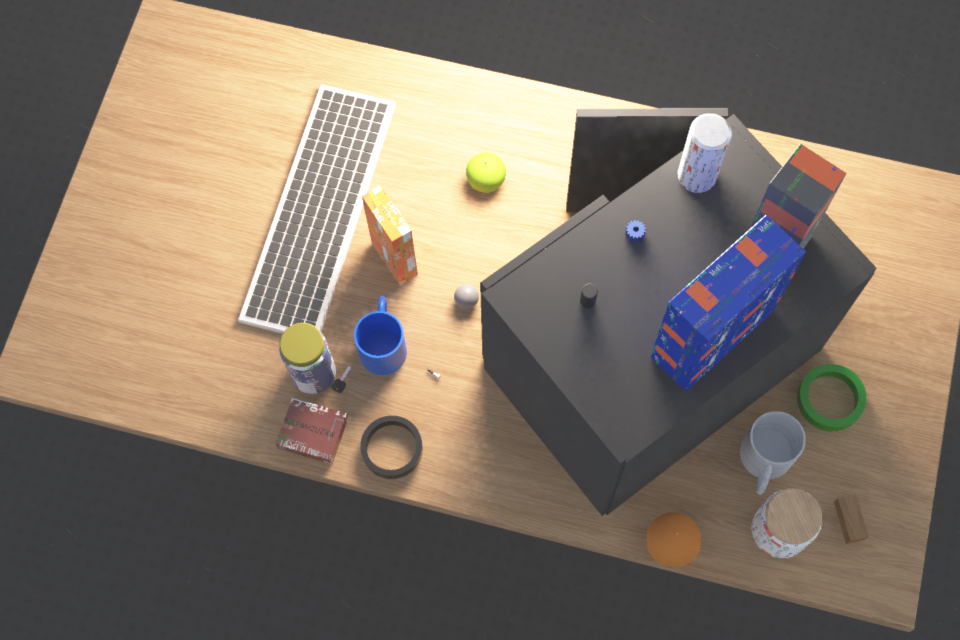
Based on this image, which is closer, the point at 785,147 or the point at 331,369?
the point at 331,369

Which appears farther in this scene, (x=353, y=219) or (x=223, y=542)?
(x=223, y=542)

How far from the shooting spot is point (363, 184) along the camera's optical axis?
2.22m

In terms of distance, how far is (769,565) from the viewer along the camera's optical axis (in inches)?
79.49

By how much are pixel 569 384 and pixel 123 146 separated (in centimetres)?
93.6

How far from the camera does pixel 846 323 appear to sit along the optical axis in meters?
2.15

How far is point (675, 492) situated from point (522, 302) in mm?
441

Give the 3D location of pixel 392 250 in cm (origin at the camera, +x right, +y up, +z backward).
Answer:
(-13.1, 10.4, -204.8)

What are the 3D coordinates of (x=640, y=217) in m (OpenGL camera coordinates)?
(0.218, 0.139, -1.858)

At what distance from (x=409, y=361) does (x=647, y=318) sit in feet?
1.54

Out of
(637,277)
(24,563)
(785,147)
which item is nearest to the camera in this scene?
(637,277)

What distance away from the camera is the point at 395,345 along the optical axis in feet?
7.02

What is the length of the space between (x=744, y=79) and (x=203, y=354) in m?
1.59

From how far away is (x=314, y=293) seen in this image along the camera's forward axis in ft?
7.08

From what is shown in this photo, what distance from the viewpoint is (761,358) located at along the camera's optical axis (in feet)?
5.86

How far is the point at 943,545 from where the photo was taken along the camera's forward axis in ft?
9.19

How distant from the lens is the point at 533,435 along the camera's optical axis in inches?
82.31
